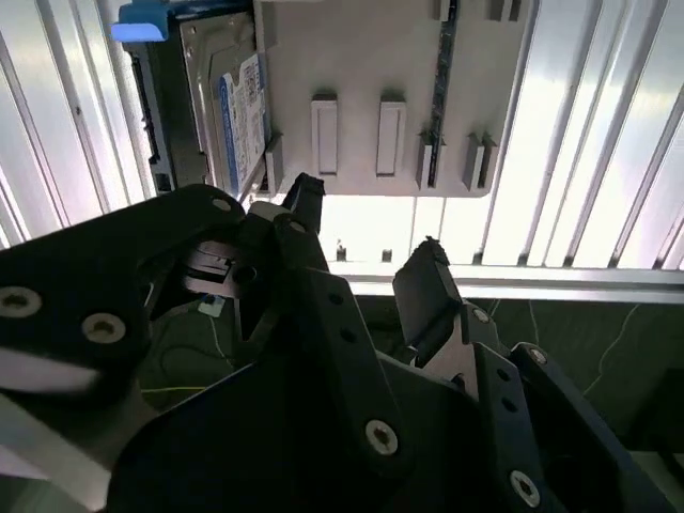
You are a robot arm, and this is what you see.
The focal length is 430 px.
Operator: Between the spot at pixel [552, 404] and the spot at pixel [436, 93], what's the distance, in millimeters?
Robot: My estimate is 232 mm.
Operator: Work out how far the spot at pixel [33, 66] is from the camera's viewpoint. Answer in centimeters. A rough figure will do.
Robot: I'd estimate 30 cm.
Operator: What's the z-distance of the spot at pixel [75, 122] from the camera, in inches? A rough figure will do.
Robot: Approximately 12 in.
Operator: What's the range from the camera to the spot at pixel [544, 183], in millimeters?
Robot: Maybe 332 mm.
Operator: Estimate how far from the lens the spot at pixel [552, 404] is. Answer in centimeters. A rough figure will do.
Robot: Somewhere near 10 cm.
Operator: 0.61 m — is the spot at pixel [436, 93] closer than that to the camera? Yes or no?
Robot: yes
